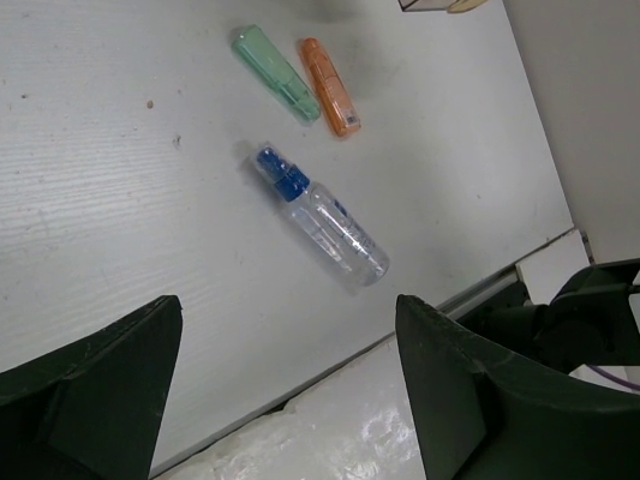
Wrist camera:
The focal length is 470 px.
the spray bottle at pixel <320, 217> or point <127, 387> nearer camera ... point <127, 387>
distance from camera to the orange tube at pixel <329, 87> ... 38.8 cm
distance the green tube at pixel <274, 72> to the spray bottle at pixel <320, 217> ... 11.6 cm
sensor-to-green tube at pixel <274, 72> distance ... 35.5 cm
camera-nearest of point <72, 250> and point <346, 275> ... point <72, 250>
